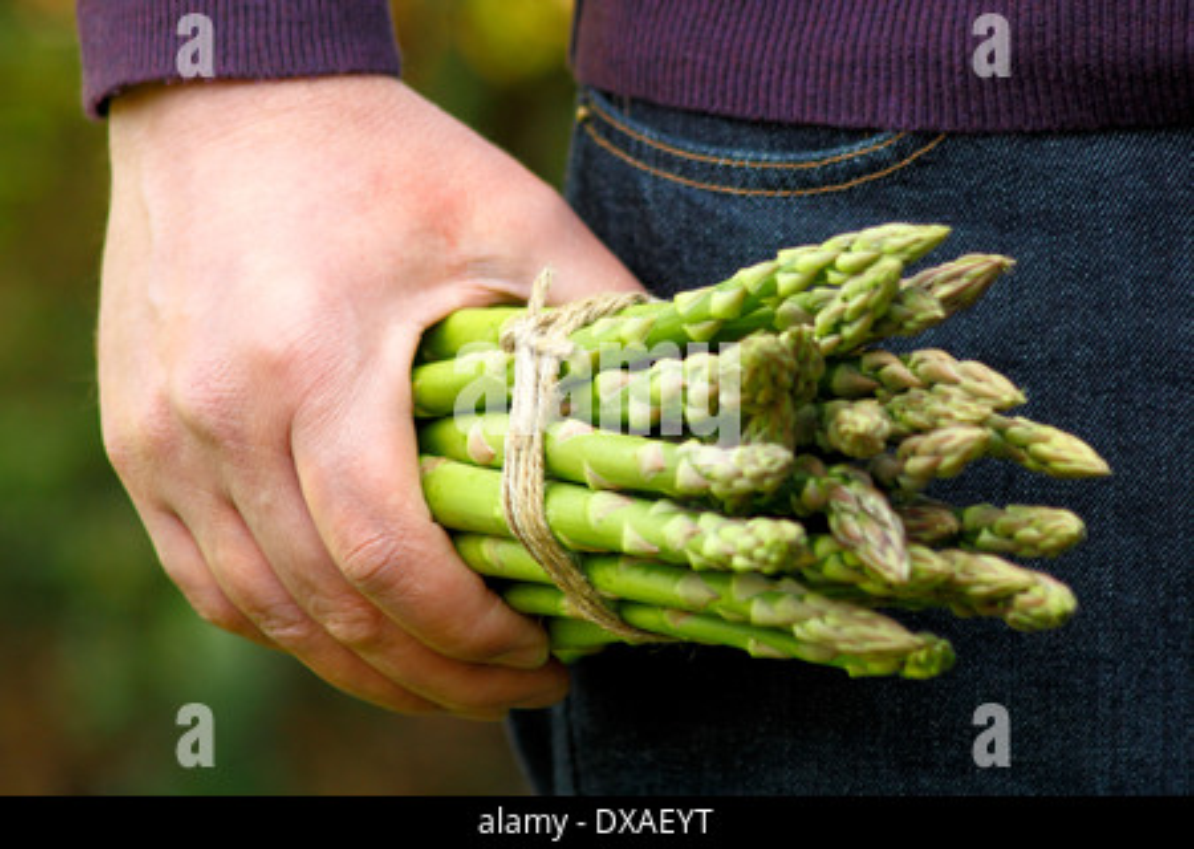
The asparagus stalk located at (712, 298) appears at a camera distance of 39.0 cm.
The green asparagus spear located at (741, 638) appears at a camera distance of 38.9 cm.
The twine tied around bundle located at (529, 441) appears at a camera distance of 40.2 cm.
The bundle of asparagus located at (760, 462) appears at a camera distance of 36.2 cm.
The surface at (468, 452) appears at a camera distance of 41.8 cm.
